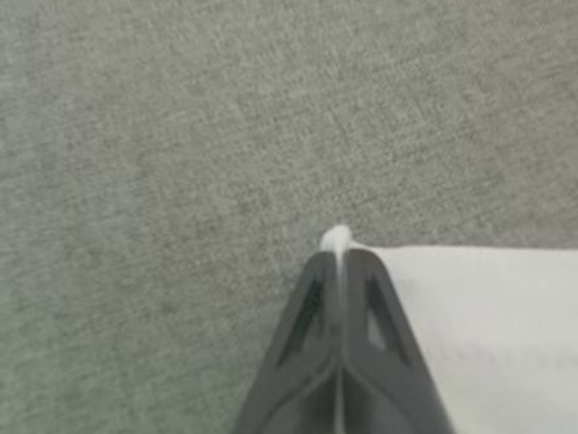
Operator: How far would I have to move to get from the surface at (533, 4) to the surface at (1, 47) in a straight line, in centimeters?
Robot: 8.7
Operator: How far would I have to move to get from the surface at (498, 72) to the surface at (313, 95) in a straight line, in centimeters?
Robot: 2.9
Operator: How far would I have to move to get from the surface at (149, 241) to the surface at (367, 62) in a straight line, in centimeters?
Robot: 4.4
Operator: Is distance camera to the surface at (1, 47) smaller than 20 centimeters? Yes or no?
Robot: yes
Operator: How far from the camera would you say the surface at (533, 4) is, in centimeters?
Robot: 10.2
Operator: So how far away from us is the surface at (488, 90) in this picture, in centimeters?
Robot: 9.6
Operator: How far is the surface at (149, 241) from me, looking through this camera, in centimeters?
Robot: 9.0
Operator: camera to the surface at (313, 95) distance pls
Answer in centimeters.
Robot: 9.8
